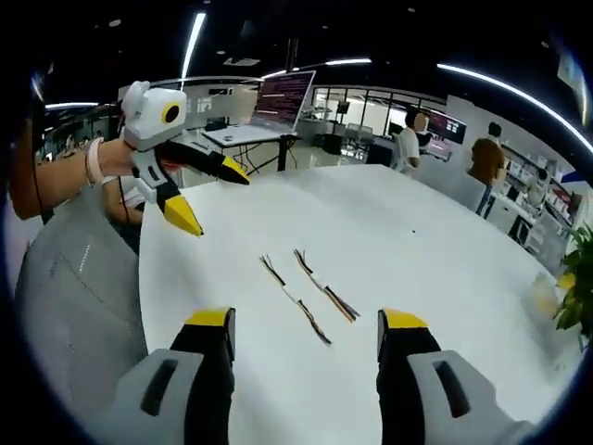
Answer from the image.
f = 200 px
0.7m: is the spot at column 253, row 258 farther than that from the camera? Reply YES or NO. NO
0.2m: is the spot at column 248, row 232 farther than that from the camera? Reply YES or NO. YES
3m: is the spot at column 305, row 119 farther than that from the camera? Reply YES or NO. YES
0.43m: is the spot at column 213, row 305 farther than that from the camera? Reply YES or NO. NO
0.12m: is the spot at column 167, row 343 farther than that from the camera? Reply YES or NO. YES
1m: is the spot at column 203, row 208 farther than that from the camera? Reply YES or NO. NO
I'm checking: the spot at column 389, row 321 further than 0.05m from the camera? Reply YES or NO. YES
